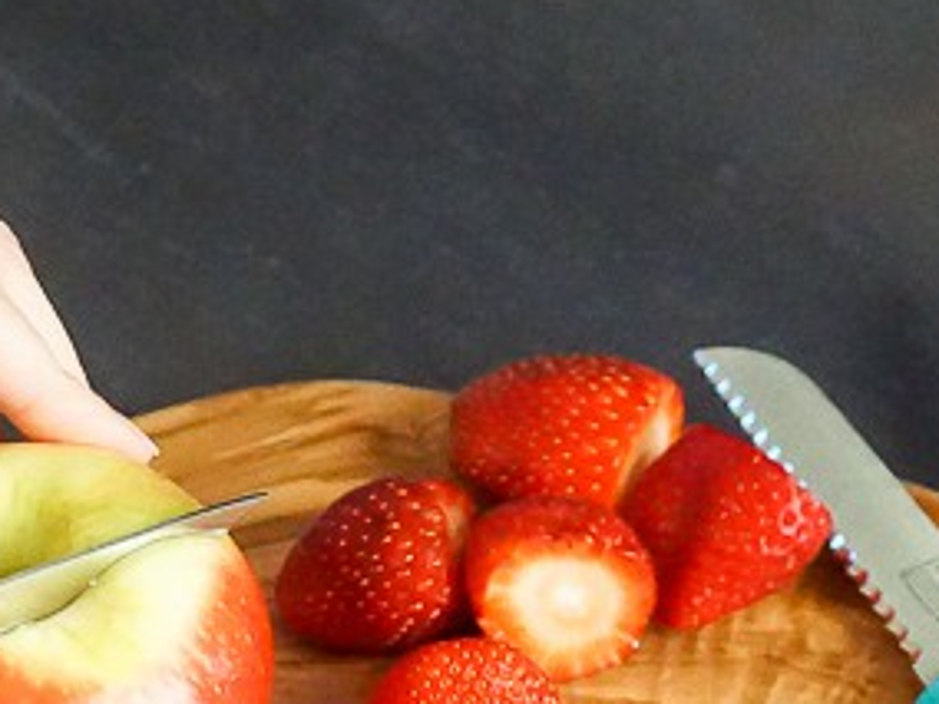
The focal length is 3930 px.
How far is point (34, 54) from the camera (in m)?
0.826
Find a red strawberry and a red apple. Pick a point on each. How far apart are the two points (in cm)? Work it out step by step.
Red strawberry: at (563, 424), depth: about 68.9 cm
Red apple: at (47, 692), depth: about 61.1 cm
Offset in the image plane: about 9.2 cm
Depth offset = 68.9 - 61.1 = 7.8 cm
Distance = sqrt(offset in the image plane^2 + depth offset^2) = sqrt(9.2^2 + 7.8^2) = 12.1 cm
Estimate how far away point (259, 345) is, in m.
0.771
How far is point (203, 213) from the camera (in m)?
0.797
